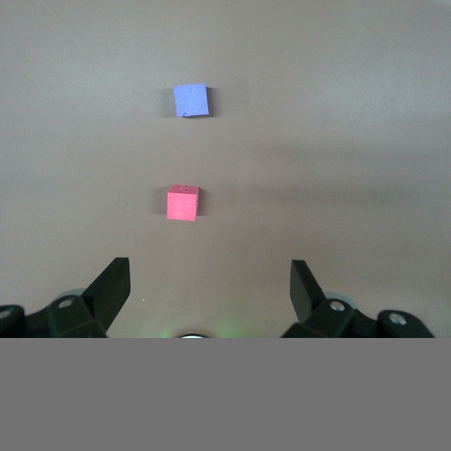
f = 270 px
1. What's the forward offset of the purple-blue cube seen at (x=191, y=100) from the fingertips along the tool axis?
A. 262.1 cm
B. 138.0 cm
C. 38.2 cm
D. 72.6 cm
C.
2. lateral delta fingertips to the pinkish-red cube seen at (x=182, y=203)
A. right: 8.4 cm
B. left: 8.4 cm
B.
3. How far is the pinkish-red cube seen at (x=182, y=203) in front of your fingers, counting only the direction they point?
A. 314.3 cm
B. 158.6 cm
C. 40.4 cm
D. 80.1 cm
C.
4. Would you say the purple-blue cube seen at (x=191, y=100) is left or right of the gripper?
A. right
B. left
B.
